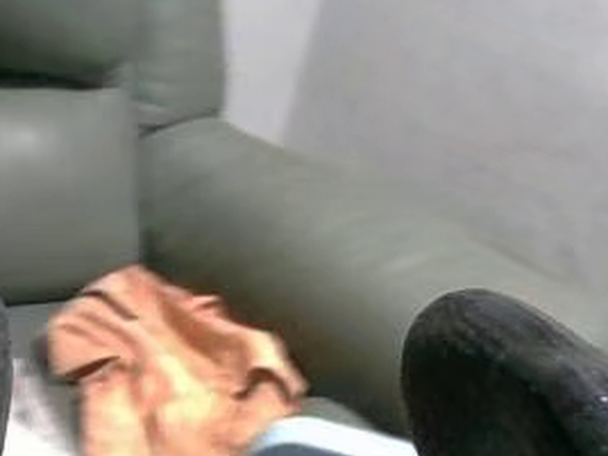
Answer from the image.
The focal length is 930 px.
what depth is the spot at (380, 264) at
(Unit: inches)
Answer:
37.5 inches
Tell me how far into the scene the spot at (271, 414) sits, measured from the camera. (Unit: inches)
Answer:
34.2 inches
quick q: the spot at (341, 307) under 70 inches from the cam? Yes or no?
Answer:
yes
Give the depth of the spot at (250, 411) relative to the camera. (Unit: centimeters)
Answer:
86.5 centimeters
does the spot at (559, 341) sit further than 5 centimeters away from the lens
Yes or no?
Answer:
yes
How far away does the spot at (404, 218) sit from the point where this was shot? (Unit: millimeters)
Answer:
1031 millimeters
